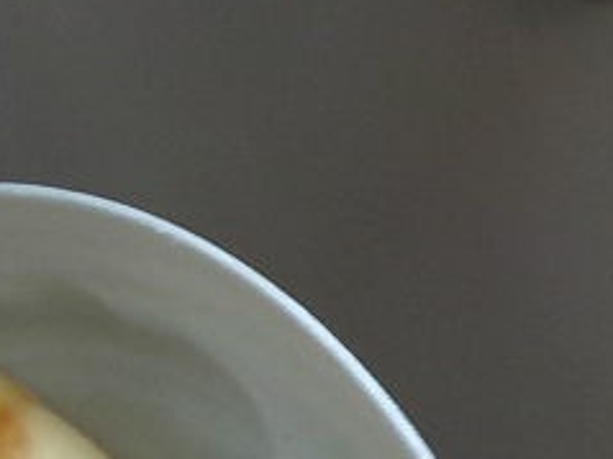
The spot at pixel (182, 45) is 0.0 centimeters above the table.
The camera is 36.3 centimeters above the table.
